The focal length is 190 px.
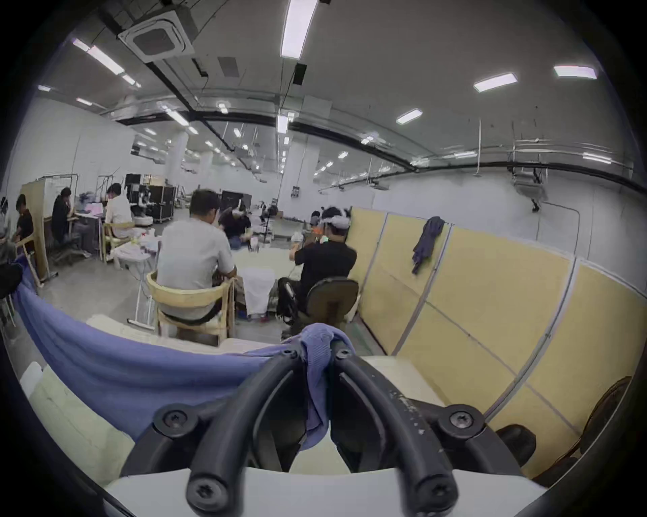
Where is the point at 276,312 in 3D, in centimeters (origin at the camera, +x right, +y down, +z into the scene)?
(-48.2, 53.9, 186.3)

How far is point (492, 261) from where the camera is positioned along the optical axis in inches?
35.24

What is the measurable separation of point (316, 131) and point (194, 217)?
546.9 cm

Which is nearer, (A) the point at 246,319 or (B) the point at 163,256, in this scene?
(B) the point at 163,256

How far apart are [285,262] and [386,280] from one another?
4.012ft

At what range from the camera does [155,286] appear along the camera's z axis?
0.754 metres

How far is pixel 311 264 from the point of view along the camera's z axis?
57.10 inches

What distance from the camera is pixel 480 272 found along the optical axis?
3.194 ft

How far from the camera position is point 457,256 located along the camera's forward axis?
118.9 cm

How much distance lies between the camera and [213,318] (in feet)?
3.477

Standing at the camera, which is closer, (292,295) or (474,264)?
(474,264)

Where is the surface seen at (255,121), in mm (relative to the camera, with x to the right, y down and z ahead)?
(-1983, -4054, 4449)

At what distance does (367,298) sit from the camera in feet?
7.682

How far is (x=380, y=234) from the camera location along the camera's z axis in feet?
7.593

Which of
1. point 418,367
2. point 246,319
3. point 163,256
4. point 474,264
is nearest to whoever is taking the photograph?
point 163,256

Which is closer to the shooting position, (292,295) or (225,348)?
(225,348)

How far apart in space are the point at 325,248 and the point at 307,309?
470 mm

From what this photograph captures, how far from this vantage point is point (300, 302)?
1473mm

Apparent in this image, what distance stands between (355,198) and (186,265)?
6240 millimetres

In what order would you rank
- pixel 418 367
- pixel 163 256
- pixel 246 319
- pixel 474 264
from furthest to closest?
1. pixel 246 319
2. pixel 418 367
3. pixel 474 264
4. pixel 163 256

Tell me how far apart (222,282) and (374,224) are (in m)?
2.030

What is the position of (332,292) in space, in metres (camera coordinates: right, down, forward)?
(0.059, 0.231, 1.309)

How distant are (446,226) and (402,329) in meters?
0.991
